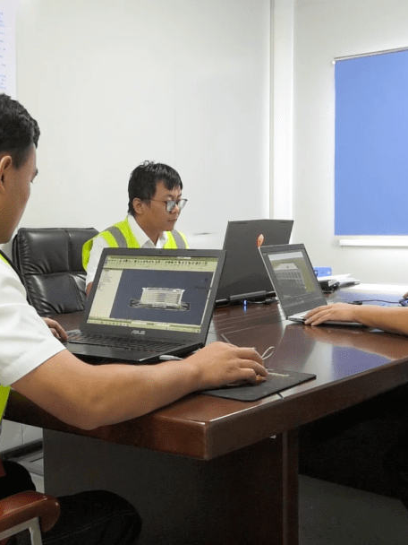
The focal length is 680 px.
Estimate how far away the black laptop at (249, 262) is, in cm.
258.6
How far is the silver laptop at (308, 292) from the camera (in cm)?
219.7
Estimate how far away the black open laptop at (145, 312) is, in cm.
164.6
